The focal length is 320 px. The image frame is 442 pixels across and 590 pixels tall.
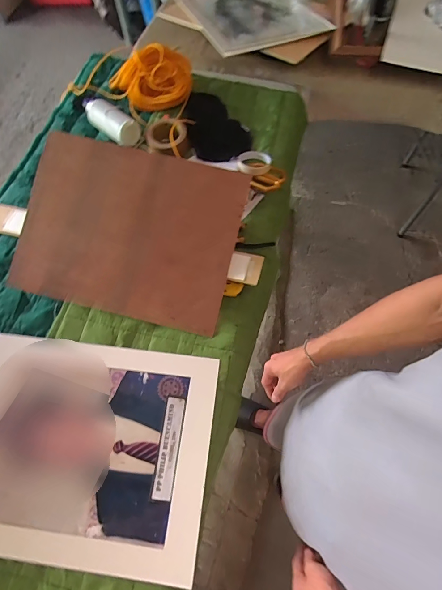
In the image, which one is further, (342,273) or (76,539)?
(342,273)

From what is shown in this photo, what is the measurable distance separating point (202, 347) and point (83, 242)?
1.095 feet

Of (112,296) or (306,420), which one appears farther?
(112,296)

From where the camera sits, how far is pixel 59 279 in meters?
0.678

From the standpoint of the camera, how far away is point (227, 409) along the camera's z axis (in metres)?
0.627

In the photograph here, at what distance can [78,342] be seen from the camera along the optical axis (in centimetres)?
64.2

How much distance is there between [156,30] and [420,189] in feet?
5.316

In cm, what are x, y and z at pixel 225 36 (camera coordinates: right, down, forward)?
(1.3, -77.8, 97.3)

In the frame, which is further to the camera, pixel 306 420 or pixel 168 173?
pixel 168 173

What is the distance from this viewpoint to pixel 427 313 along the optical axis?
380mm

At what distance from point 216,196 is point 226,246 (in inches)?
4.28

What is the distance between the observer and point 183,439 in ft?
1.910

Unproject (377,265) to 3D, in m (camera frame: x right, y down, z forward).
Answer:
(0.760, -0.142, 1.565)

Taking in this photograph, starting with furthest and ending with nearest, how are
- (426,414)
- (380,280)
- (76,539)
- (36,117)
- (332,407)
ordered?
(36,117) > (380,280) > (76,539) > (332,407) > (426,414)

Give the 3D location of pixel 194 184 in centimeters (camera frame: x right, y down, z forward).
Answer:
(-5.6, -23.4, 68.0)

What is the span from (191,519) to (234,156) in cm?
79.9

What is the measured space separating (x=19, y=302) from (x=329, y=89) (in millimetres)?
1079

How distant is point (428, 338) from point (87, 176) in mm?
675

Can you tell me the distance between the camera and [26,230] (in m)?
0.684

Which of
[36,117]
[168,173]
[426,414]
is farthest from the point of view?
[36,117]

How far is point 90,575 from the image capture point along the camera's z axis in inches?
20.17

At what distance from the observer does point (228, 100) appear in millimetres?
956

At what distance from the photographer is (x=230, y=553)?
3.596 ft
